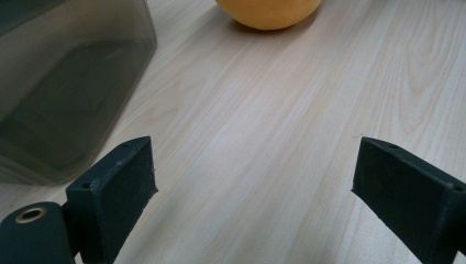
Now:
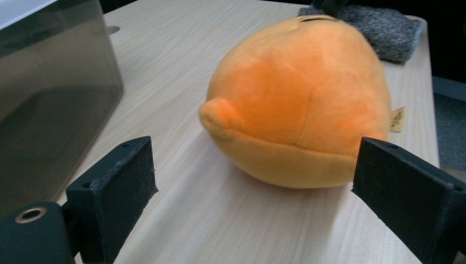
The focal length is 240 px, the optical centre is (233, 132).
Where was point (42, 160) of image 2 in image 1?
[84, 109]
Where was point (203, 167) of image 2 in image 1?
[243, 121]
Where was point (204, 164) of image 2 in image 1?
[244, 117]
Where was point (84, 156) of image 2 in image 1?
[122, 109]
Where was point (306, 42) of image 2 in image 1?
out of view
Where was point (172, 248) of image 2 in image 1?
[214, 198]
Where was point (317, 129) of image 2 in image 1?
moved
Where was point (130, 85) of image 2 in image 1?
[163, 38]
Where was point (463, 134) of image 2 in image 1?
out of view
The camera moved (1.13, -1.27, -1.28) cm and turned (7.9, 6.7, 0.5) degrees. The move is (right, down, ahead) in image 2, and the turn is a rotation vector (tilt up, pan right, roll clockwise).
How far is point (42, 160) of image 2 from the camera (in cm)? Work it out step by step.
In image 1: (84, 109)
Lens distortion: small
Corrected for the turn = (84, 109) rotated by (-7.9, -6.7, -0.5) degrees = (42, 143)
Shift in y = 143 - 160 = -17 px
Pixels from centre = 143 - 132 = 11 px
Depth = (focal length × move down - pixels from centre × move ahead) / shift = (240 × (-1.27) - 11 × (-1.28)) / (-17) = (-304.8 - (-14.08)) / (-17) = -290.72 / (-17) = 17.1 cm
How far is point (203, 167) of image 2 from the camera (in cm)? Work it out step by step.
In image 1: (243, 121)
Lens distortion: small
Corrected for the turn = (243, 121) rotated by (-7.9, -6.7, -0.5) degrees = (215, 154)
Shift in y = 154 - 167 = -13 px
Pixels from centre = 154 - 132 = 22 px
Depth = (focal length × move down - pixels from centre × move ahead) / shift = (240 × (-1.27) - 22 × (-1.28)) / (-13) = (-304.8 - (-28.16)) / (-13) = -276.64 / (-13) = 21.3 cm
